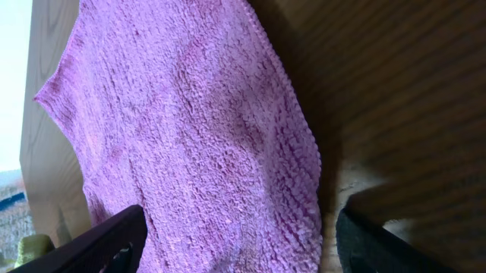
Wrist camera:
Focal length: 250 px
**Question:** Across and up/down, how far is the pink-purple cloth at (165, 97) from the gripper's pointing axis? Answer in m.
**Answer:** 0.051 meters left, then 0.026 meters up

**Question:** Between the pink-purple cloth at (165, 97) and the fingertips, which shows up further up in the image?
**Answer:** the pink-purple cloth at (165, 97)

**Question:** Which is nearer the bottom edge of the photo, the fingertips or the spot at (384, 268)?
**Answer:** the spot at (384, 268)

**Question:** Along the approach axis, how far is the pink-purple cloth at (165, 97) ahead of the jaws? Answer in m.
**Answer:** 0.089 meters

